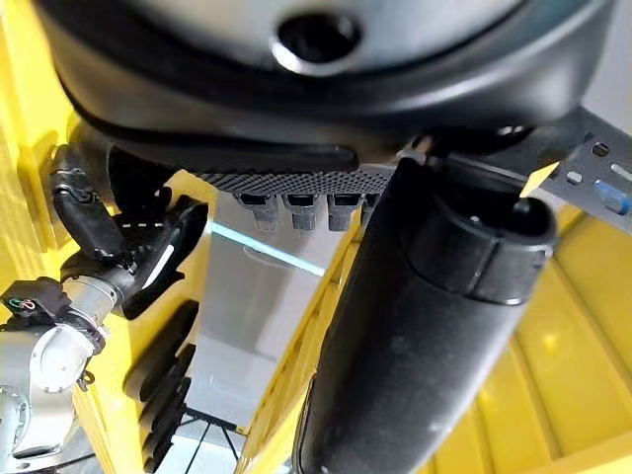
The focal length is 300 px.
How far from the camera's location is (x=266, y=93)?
2.06 inches

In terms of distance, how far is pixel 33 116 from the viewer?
253mm

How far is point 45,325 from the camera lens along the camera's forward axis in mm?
233

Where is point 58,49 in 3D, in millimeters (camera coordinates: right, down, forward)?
(-44, -33, 46)

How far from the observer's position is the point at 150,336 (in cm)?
67.2

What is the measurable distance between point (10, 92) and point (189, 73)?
310 mm

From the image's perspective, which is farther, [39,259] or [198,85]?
[39,259]

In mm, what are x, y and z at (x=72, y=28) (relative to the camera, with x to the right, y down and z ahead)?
(-38, -33, 42)

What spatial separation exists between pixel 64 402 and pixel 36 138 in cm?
22.8

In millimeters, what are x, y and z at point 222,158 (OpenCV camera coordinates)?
(-23, -20, 63)

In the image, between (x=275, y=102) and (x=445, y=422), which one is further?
(x=445, y=422)

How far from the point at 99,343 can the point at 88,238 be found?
9.5cm

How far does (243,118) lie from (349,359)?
5.9 centimetres

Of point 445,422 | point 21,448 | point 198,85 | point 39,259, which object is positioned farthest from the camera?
point 39,259

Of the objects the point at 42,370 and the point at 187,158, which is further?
the point at 42,370

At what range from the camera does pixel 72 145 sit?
0.289 m

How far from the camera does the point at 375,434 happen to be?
3.10 inches

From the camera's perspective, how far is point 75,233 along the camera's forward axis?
10.47 inches

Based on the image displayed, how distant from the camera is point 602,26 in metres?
0.043

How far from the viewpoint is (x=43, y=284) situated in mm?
238

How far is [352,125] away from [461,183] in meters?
0.023

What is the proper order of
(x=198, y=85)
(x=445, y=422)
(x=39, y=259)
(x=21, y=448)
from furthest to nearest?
(x=39, y=259), (x=21, y=448), (x=445, y=422), (x=198, y=85)

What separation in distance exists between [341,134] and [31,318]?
0.991ft
